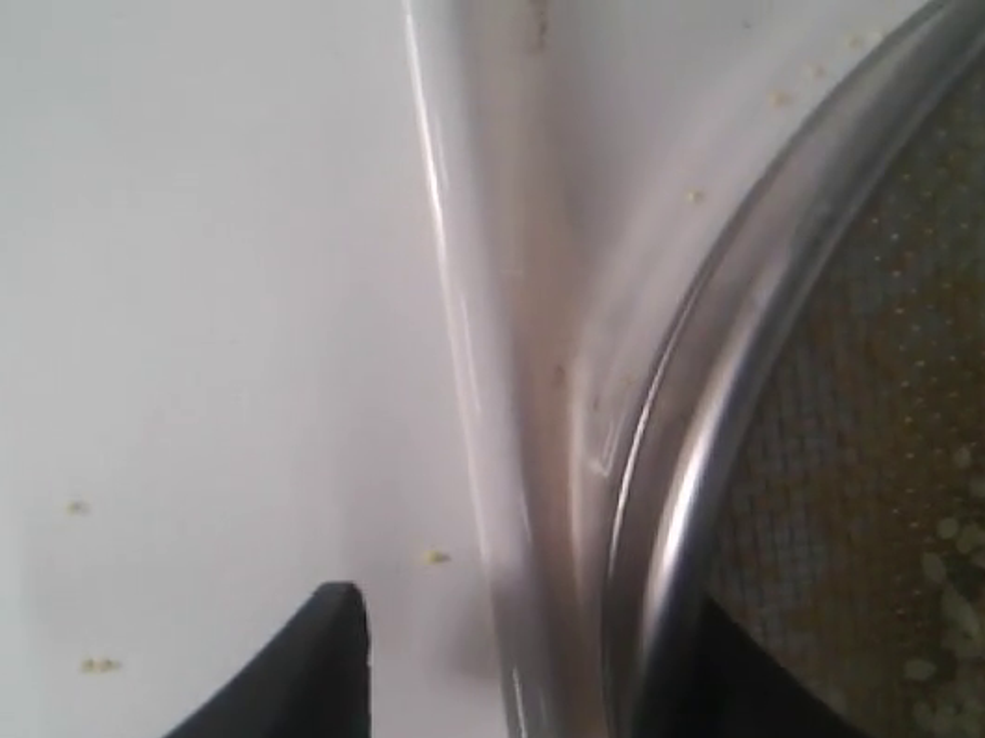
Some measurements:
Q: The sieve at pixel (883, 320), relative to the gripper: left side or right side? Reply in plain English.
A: Looks like right.
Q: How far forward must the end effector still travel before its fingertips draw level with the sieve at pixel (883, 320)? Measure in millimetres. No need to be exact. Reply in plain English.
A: Around 23 millimeters forward.
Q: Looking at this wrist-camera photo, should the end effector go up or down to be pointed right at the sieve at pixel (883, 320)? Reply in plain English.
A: Move the hand up.
